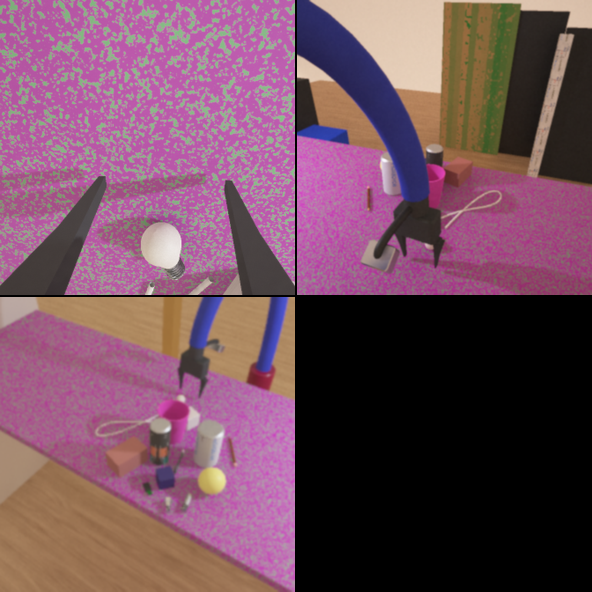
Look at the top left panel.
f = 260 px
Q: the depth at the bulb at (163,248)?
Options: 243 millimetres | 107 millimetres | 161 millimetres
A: 161 millimetres
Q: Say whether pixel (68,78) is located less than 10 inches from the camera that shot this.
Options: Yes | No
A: Yes
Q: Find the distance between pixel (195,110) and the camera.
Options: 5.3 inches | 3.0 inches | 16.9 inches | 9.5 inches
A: 5.3 inches
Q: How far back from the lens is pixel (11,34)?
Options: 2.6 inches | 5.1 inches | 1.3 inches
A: 5.1 inches
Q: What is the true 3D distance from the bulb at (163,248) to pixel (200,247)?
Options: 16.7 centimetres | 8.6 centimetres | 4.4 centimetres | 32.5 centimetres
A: 4.4 centimetres
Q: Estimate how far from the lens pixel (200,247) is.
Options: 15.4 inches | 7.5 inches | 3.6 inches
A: 7.5 inches
